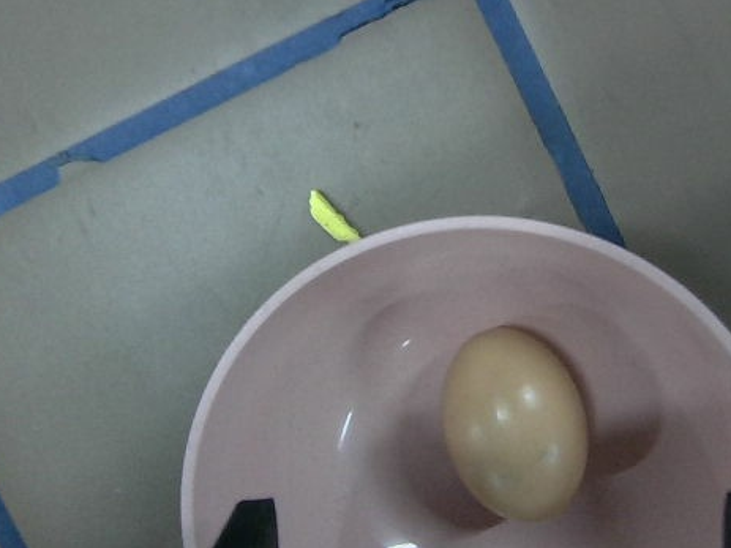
Does a 1 inch forward stroke of the gripper carry the fingertips past the egg?

nope

Which side should the gripper move toward to decrease its distance from the small yellow scrap?

left

Locate the egg first; is the small yellow scrap on its left or right side in the image?

left

For the gripper to move toward the small yellow scrap, is the correct image-space direction up or down?

up

In the image, going from the egg to the small yellow scrap, is the direction up or down?

up

Advancing 1 inch: do the gripper fingertips pass the small yellow scrap?

nope

